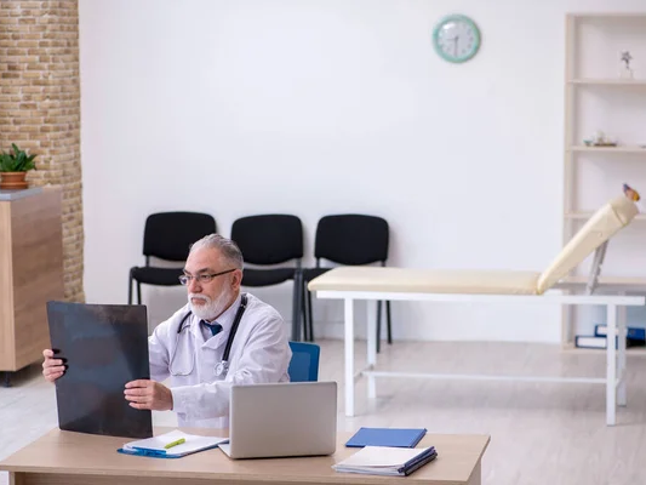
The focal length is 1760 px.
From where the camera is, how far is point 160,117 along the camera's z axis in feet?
39.7

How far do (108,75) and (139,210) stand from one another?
3.13 ft

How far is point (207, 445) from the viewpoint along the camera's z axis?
15.8 ft

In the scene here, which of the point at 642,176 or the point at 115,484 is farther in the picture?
the point at 642,176

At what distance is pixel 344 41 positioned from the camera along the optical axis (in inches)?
459

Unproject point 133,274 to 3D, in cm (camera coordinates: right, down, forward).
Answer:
(-124, 21, 1156)

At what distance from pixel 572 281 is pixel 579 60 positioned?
7.23 feet

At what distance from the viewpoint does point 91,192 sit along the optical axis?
12.3m

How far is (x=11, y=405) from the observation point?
30.7ft

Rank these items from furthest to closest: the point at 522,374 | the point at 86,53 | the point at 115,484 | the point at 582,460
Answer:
1. the point at 86,53
2. the point at 522,374
3. the point at 582,460
4. the point at 115,484

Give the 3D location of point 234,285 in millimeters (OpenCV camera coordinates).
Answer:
(-275, 134, 5490)

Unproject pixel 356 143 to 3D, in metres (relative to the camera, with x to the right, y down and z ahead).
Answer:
(0.23, -0.66, 11.77)

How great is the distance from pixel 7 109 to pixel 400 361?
10.4 ft

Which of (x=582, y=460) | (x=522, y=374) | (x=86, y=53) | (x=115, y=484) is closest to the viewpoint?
(x=115, y=484)

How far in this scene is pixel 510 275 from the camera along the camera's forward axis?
907 centimetres

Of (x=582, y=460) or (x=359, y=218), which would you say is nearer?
(x=582, y=460)

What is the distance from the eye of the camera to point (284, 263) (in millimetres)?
12097

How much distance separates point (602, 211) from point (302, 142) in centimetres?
385

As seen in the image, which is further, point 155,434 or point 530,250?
point 530,250

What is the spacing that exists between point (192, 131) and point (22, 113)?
1.16m

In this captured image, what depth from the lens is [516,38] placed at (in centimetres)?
1129

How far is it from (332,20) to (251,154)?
1.09 metres

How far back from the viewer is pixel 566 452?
7.93 m
